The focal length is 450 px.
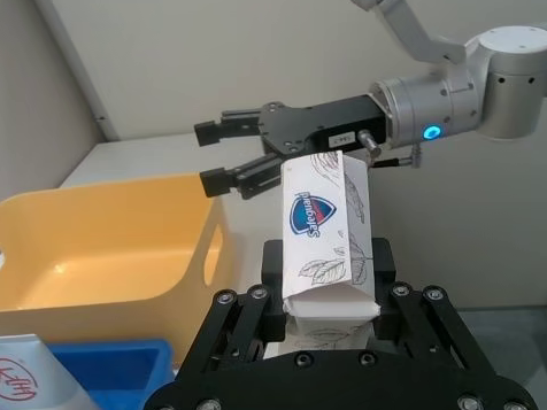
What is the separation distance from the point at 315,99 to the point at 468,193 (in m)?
0.389

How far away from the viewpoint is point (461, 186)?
0.919 m

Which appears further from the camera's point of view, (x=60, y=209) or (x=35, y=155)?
(x=35, y=155)

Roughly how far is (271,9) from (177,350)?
1.811 ft

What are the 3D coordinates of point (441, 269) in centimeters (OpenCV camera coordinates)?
(41.1, 15.7, 107.1)

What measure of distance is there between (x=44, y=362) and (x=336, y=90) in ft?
2.121

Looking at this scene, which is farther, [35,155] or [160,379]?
[35,155]

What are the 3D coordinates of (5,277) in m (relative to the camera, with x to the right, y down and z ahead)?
(-0.297, 0.081, 0.523)

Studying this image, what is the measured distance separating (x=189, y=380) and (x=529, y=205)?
3.275 feet

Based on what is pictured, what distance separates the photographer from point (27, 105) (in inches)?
29.48

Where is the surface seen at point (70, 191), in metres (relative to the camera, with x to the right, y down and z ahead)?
(-0.226, -0.015, 0.524)

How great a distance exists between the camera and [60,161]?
83.1cm

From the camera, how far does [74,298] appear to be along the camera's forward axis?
21.59 inches

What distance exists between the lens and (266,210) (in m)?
0.670

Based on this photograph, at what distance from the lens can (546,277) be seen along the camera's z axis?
1059 millimetres

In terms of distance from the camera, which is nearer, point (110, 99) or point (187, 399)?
point (187, 399)

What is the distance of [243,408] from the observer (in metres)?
0.105

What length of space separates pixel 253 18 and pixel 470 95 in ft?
1.659

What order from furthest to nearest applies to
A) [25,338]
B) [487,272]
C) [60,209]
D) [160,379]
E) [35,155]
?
[487,272]
[35,155]
[60,209]
[160,379]
[25,338]

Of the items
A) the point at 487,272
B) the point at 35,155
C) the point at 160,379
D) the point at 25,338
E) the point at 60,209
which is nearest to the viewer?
the point at 25,338

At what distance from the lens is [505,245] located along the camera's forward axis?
1.007 m

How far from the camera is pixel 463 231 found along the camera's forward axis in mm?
991

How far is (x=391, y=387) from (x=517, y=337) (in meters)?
1.318
